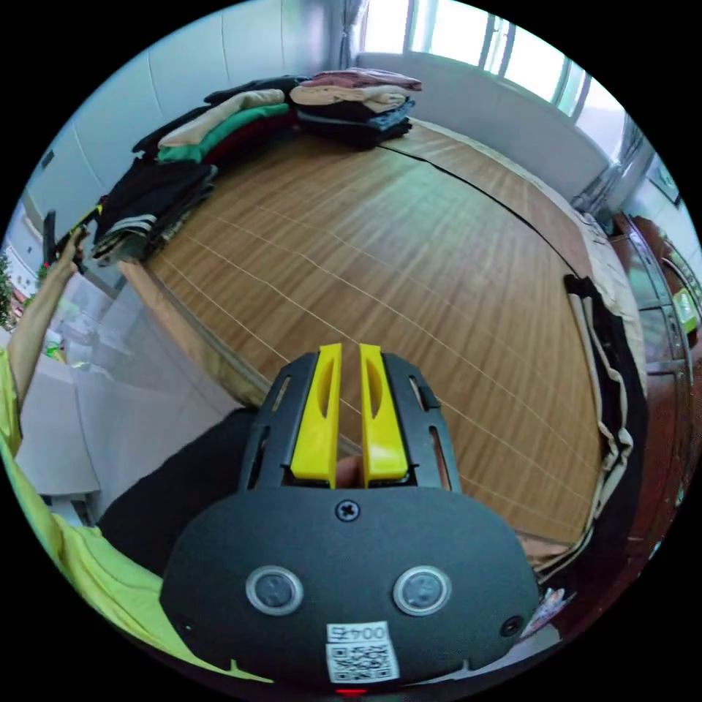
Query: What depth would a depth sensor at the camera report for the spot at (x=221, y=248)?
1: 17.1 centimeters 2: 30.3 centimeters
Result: 2
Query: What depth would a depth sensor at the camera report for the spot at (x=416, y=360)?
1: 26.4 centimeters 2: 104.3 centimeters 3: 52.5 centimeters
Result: 1
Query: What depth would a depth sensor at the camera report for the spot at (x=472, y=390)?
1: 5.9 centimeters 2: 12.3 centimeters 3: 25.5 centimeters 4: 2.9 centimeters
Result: 3
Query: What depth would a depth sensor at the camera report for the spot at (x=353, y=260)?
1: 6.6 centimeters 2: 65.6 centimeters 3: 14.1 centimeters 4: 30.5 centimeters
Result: 4
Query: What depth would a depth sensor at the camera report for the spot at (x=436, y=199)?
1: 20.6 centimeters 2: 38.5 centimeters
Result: 2
